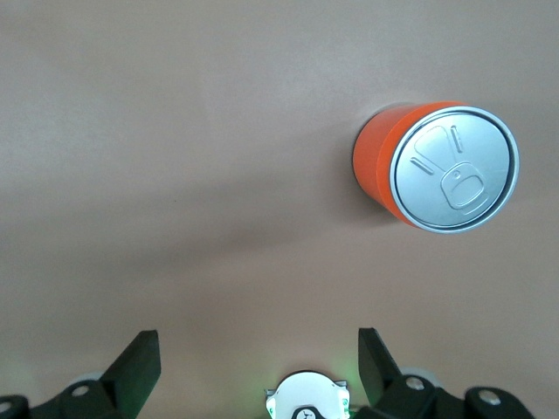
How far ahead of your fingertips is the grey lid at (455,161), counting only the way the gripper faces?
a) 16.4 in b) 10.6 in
b
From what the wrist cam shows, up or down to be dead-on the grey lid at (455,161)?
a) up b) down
a
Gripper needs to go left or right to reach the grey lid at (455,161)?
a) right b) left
a
